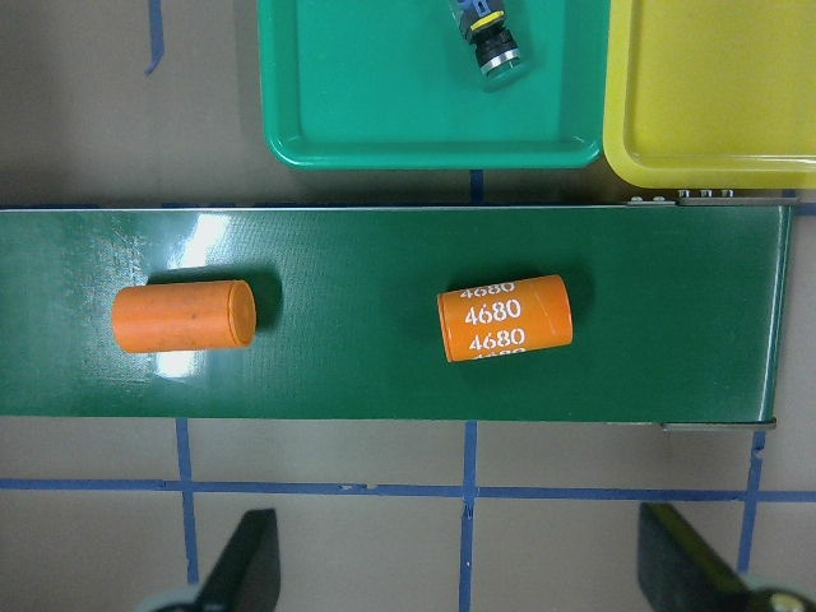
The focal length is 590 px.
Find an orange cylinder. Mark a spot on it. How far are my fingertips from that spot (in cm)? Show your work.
Where the fingertips would meet: pixel (454, 519), depth ≈ 16.0 cm
Orange cylinder: pixel (519, 315), depth ≈ 37.7 cm
Ahead = object depth - fingertip depth = 37.7 - 16.0 = 21.7 cm
Right of the fingertips ≈ 5.7 cm
Down from the fingertips ≈ -5.2 cm
Total distance = √(ahead² + right² + down²) = √(21.7² + 5.7² + (-5.2)²) = 23.0 cm
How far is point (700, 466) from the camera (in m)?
0.495
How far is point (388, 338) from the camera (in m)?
0.416
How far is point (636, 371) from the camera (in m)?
0.411
